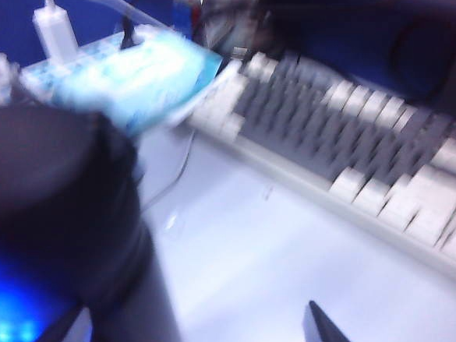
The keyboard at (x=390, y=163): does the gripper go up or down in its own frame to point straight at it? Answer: down
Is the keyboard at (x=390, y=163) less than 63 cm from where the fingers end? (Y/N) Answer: Y
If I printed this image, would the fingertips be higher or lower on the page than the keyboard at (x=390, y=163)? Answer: lower
